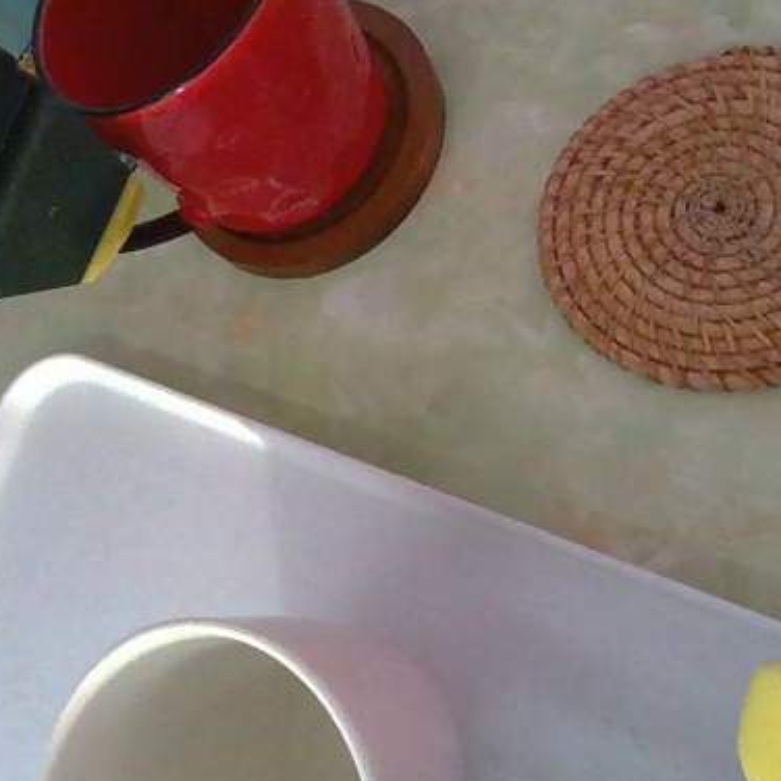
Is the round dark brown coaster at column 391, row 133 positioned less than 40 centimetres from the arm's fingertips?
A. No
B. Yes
B
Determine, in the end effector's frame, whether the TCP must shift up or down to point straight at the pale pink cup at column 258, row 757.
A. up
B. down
B
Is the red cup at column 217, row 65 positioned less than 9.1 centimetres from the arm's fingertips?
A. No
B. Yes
A
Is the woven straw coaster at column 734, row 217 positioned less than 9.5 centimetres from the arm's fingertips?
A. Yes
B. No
B
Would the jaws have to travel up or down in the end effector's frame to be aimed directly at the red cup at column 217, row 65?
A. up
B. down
A
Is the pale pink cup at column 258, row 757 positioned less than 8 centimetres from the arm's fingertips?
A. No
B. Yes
A
